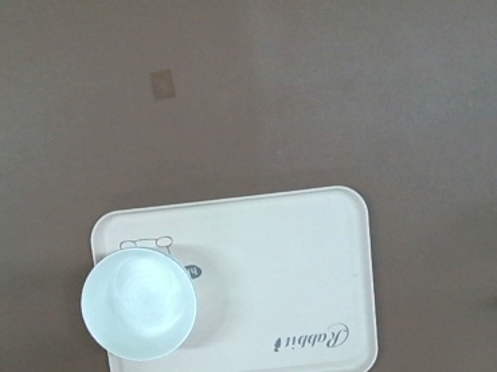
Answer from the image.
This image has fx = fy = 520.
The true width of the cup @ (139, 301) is 11.8 centimeters.
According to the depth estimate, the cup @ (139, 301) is 57.7 centimeters from the camera.
